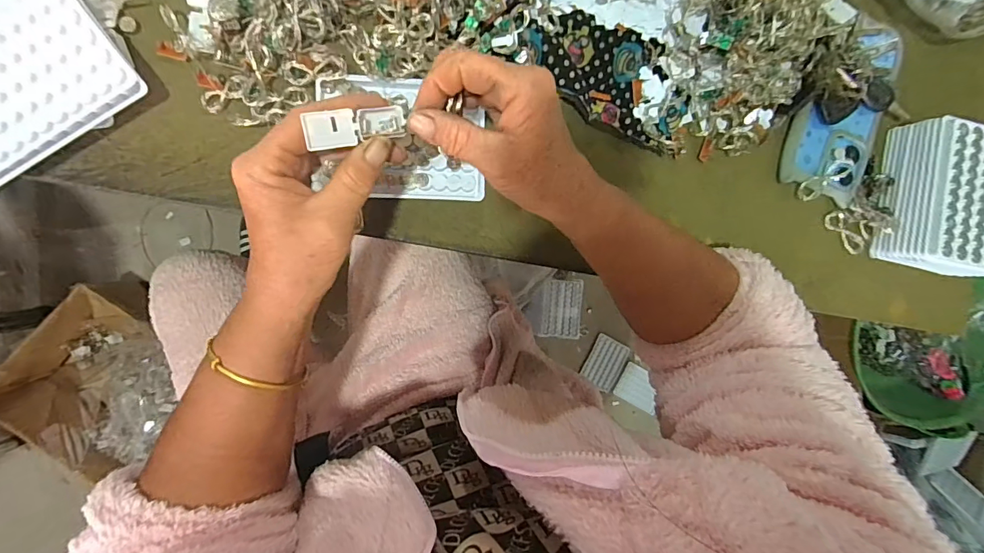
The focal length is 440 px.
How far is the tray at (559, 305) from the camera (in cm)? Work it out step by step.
Edge pixels: (562, 279), (562, 339)
Actual size ≈ 12.9 cm
Apparent size = 339 − 279 = 60 px
Depth = focal length × actual size / apparent size = 440 × 12.9 / 60 = 94.6 cm
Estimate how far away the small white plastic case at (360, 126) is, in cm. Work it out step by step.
Edge pixels: (303, 133), (406, 120)
Actual size ≈ 6.0 cm
Apparent size = √((406 − 303)² + (133 − 120)²) = 104 px
Depth = focal length × actual size / apparent size = 440 × 6.0 / 104 = 25.4 cm
